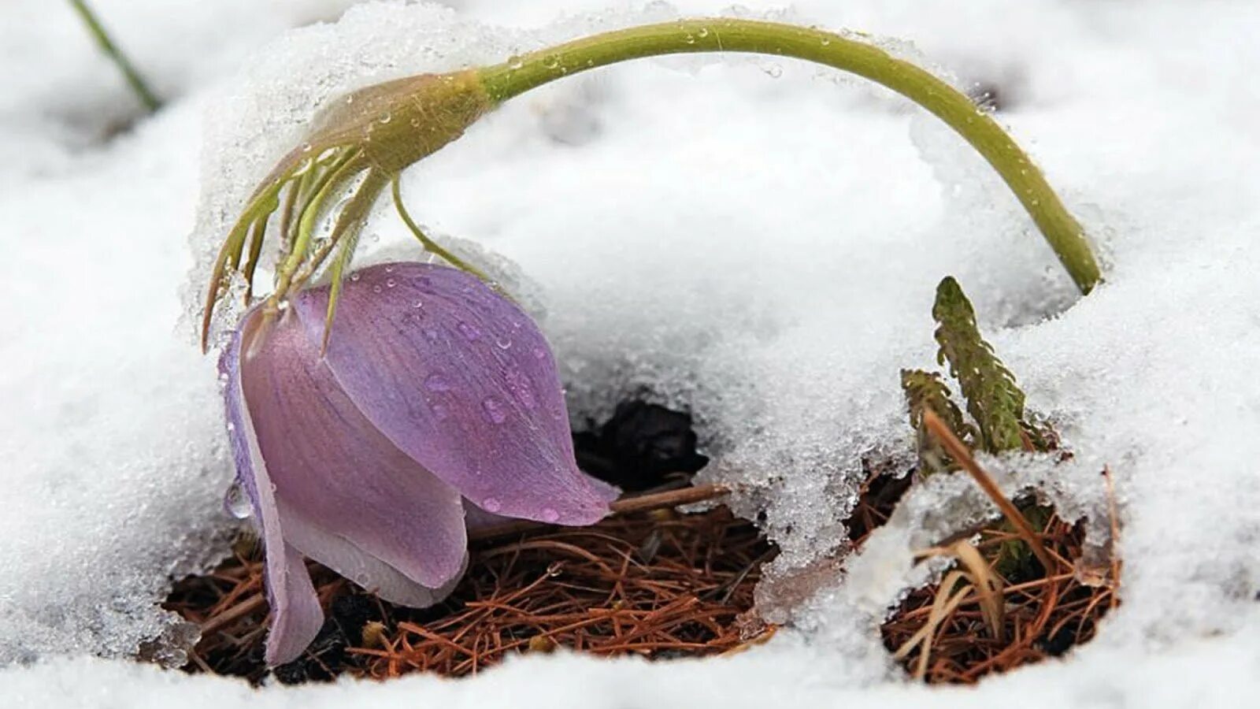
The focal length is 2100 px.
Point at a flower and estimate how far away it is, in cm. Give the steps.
Position in the image: (394, 434)
Edge pixels: (258, 528), (542, 335)
Size in pixels = sqrt((542 - 258)**2 + (528 - 335)**2) = 343 px
Actual size ~ 4.8 cm
Depth = focal length * actual size / size in pixels = 2100 * 4.8 / 343 = 29.4 cm
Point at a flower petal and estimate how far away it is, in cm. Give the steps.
Position in the image: (280, 554)
Edge pixels: (232, 339), (298, 655)
Size in pixels = sqrt((298 - 232)**2 + (655 - 339)**2) = 323 px
Actual size ~ 4.4 cm
Depth = focal length * actual size / size in pixels = 2100 * 4.4 / 323 = 28.6 cm
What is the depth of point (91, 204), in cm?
42.4
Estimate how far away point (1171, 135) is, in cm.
37.1
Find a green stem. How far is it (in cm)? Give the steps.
Position in the image: (837, 58)
Edge pixels: (484, 68), (1079, 224)
Size in pixels = sqrt((1079 - 484)**2 + (224 - 68)**2) = 615 px
Actual size ~ 9.2 cm
Depth = focal length * actual size / size in pixels = 2100 * 9.2 / 615 = 31.4 cm
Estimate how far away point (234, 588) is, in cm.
33.4
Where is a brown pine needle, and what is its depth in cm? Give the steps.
Position in the image: (986, 484)
Edge pixels: (924, 410), (1055, 566)
Size in pixels = sqrt((1055 - 924)**2 + (566 - 410)**2) = 204 px
Actual size ~ 2.6 cm
Depth = focal length * actual size / size in pixels = 2100 * 2.6 / 204 = 26.8 cm
